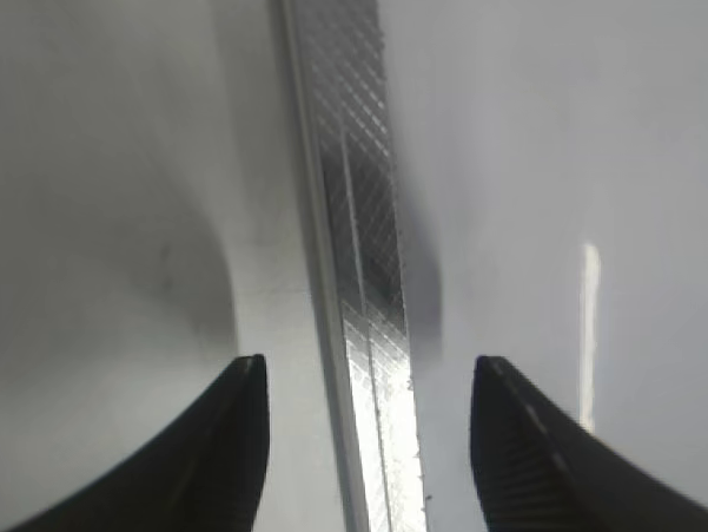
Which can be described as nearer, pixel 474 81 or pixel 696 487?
pixel 474 81

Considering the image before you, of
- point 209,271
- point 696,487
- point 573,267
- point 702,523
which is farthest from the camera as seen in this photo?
point 696,487

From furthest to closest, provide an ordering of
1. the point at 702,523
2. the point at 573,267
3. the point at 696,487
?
the point at 696,487
the point at 573,267
the point at 702,523

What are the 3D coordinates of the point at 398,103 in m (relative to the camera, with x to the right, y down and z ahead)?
(0.010, -0.036, 0.126)

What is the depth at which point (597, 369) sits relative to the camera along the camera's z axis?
16.5 cm

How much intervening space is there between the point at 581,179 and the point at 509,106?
0.093 feet

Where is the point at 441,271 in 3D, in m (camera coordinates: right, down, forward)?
(0.021, 0.001, 0.141)

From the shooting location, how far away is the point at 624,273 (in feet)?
0.518

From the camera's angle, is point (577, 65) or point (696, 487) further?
point (696, 487)

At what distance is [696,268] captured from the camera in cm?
16.5

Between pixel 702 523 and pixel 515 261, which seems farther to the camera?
pixel 515 261

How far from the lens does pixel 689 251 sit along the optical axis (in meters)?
0.163

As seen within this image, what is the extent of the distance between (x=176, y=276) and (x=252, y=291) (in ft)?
0.056

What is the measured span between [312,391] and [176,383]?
0.106 feet

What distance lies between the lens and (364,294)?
0.136 meters

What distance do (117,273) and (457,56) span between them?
87 mm

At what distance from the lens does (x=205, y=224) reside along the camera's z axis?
12.4 cm

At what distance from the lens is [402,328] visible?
5.58 inches

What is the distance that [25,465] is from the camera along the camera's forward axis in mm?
127

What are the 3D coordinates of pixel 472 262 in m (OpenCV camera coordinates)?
(0.029, -0.001, 0.143)

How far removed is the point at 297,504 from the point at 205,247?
0.072m

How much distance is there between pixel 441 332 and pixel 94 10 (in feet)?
0.337

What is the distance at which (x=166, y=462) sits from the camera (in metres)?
0.082
